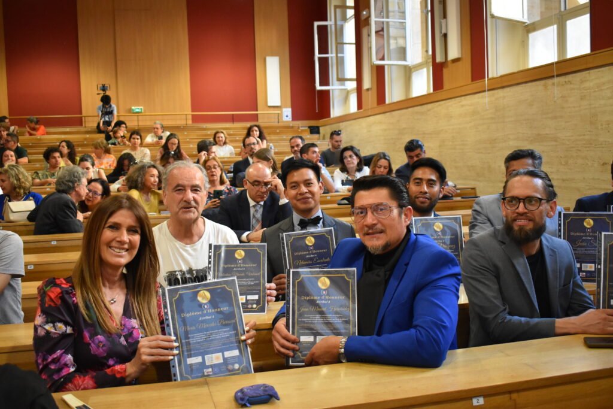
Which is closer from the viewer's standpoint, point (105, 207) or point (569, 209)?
point (105, 207)

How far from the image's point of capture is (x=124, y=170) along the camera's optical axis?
846 cm

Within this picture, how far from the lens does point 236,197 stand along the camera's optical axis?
4.33 metres

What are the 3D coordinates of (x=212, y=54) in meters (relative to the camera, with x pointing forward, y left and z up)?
(17.55, 2.83, 4.49)

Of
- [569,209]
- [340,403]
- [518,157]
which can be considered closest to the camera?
[340,403]

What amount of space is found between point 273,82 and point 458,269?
1615 cm

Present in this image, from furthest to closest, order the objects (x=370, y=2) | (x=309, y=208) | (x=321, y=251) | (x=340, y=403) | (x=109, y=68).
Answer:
1. (x=109, y=68)
2. (x=370, y=2)
3. (x=309, y=208)
4. (x=321, y=251)
5. (x=340, y=403)

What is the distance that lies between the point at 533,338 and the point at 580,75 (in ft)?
17.8

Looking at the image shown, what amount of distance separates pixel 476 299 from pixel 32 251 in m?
4.16

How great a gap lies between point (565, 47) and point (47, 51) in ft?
47.1

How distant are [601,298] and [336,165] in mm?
7893

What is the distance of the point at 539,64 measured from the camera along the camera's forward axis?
26.3ft

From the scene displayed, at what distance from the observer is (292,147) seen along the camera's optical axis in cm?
916

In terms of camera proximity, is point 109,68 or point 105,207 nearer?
point 105,207

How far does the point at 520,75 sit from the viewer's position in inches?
311

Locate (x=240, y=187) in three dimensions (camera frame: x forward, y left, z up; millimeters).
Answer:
(7680, 860, 220)

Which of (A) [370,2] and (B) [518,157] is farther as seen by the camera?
(A) [370,2]

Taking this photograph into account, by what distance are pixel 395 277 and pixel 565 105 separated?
19.4ft

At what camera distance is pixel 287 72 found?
1784 cm

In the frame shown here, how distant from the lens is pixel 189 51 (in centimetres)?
1748

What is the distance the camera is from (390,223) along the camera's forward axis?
214 cm

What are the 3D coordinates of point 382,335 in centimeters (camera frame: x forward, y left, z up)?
(195, -25, -44)

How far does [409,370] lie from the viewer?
6.18ft
